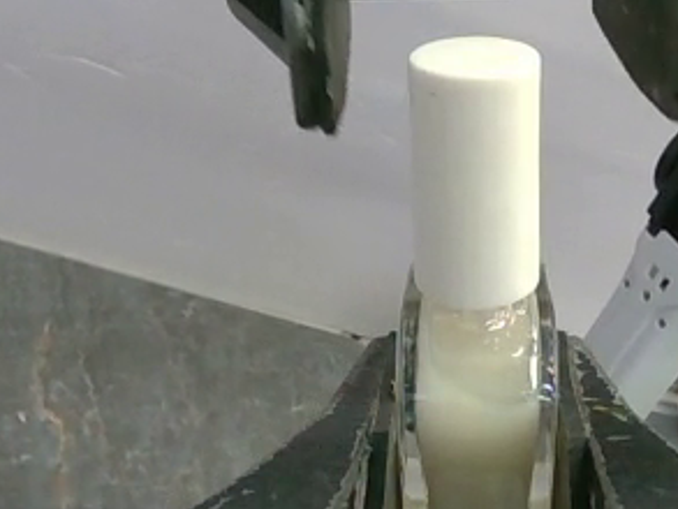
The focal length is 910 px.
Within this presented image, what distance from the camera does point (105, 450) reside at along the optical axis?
0.708m

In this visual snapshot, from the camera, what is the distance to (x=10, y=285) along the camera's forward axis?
0.814 metres

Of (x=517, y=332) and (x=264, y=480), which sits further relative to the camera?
(x=517, y=332)

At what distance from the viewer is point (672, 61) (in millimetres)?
110

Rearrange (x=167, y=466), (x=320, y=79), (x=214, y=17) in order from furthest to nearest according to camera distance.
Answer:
(x=214, y=17), (x=167, y=466), (x=320, y=79)

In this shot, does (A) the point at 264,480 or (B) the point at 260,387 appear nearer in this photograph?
(A) the point at 264,480

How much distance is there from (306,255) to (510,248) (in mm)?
792

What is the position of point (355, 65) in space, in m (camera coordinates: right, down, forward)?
(0.015, -0.161, 0.780)

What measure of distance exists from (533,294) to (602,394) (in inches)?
0.63

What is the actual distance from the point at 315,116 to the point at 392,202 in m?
0.747

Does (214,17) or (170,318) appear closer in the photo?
(214,17)

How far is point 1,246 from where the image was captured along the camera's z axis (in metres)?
0.849

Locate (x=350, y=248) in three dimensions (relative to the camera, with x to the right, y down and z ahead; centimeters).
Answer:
(1.3, -0.6, 89.1)

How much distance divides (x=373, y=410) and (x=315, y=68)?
0.042 m

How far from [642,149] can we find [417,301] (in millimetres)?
735

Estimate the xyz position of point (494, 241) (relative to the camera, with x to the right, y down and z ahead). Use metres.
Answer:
(0.018, -0.002, 0.107)

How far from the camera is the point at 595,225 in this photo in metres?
0.850

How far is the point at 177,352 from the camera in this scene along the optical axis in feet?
2.643

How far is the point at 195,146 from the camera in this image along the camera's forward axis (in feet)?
2.761

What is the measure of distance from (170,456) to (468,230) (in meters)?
0.646

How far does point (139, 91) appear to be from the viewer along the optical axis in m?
0.817

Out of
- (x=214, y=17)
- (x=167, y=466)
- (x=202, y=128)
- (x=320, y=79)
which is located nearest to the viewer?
(x=320, y=79)

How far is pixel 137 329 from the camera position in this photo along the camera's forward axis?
32.06 inches
